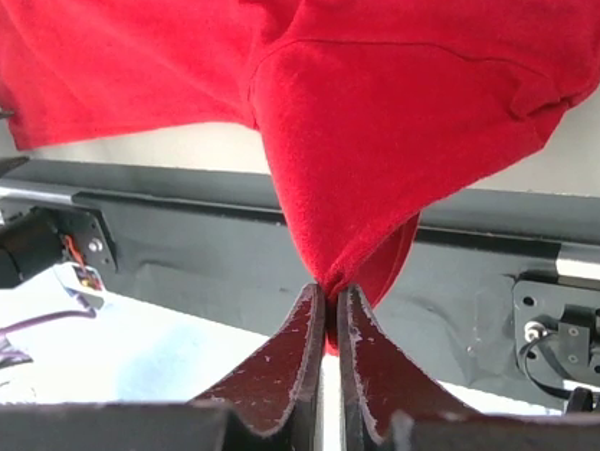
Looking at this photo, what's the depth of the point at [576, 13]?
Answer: 243 mm.
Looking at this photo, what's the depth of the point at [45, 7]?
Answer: 464 mm.
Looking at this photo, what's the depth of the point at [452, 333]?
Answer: 374 mm.
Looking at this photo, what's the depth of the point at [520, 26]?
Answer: 261 mm.
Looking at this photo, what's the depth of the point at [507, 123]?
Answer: 255 mm.
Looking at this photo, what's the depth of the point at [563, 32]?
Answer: 250 mm.
